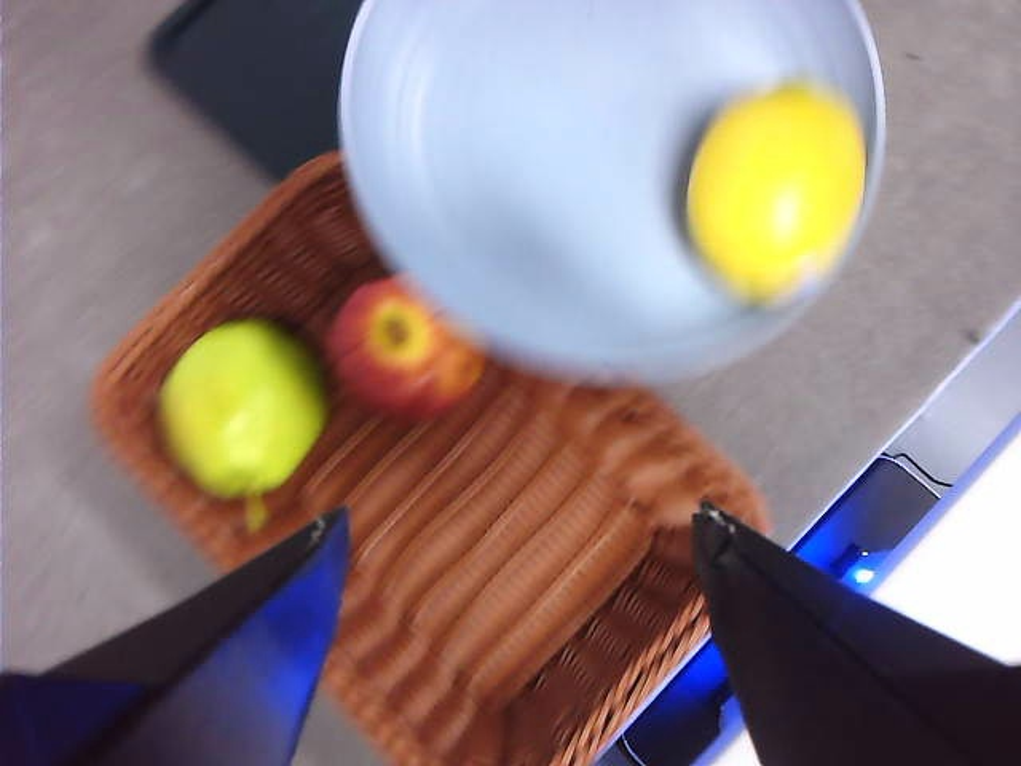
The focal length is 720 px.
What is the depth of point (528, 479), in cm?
38.2
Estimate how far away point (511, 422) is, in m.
0.39
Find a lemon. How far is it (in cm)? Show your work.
Location: (777, 187)
Endpoints: (690, 169), (859, 211)
Size in the image = √((859 − 690)² + (211 − 169)²) = 174 px
Actual size ≈ 6.2 cm
Depth = focal length × actual size / size in the image = 720 × 6.2 / 174 = 25.7 cm
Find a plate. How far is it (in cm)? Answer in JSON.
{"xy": [528, 174], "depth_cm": 27.8}
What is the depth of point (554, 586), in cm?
37.2
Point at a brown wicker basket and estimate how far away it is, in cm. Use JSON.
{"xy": [528, 575], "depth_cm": 37.4}
